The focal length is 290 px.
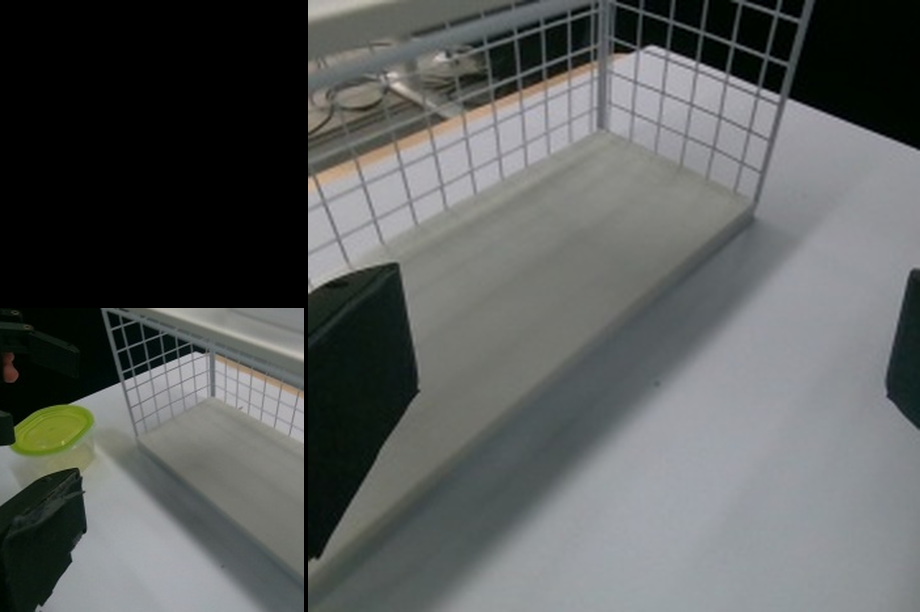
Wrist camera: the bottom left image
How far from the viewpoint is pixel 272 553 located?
10.23 inches

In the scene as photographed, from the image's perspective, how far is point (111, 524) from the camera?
0.338 m

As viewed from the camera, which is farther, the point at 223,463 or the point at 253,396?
the point at 253,396

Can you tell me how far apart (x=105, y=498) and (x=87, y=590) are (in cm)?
11.3

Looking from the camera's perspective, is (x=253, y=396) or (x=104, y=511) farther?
(x=253, y=396)

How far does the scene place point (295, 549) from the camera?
0.254m

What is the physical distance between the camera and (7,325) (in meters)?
0.236

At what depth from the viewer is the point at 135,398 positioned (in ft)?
1.727

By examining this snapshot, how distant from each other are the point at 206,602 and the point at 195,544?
60 millimetres

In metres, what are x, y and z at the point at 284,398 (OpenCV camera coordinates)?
(0.225, -0.104, 0.455)

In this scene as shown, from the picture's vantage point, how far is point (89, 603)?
10.97 inches

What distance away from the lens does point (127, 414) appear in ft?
1.624

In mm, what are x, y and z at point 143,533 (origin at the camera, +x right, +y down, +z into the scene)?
(-8, 82, 321)

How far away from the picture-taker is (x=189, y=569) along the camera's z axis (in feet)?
0.922

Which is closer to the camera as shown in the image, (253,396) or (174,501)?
(174,501)

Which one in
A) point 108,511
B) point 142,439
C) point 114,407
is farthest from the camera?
point 114,407

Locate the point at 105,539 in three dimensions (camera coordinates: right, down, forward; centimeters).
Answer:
(-5.0, 8.8, 32.6)

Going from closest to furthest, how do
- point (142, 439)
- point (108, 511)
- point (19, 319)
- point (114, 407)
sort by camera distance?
point (19, 319) → point (108, 511) → point (142, 439) → point (114, 407)

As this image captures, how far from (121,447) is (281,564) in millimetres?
273

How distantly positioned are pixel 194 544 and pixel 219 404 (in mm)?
241

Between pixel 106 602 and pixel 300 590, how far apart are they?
18.1 centimetres

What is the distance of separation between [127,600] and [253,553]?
0.427 ft

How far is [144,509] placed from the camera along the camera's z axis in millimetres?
345
